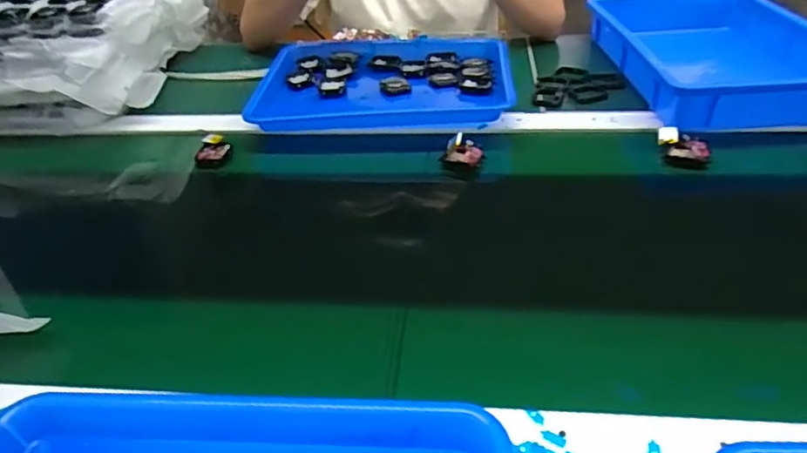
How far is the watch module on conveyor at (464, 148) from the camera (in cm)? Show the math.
Opposite edges: (447, 144), (481, 161)
Real size ≈ 4.3 cm
Size in the image = √((481 − 447)² + (161 − 144)²) = 38 px
Focal length ≈ 580 px
Distance = focal length × real size / size in the image = 580 × 4.3 / 38 = 65.6 cm
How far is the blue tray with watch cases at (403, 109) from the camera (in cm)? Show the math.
Opposite edges: (246, 102), (516, 92)
Real size ≈ 36.8 cm
Size in the image = √((516 − 246)² + (102 − 92)²) = 270 px
Distance = focal length × real size / size in the image = 580 × 36.8 / 270 = 79.1 cm
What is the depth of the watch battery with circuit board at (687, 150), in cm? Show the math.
Opposite edges: (657, 140), (711, 156)
Real size ≈ 6.2 cm
Size in the image = √((711 − 657)² + (156 − 140)²) = 56 px
Distance = focal length × real size / size in the image = 580 × 6.2 / 56 = 64.2 cm
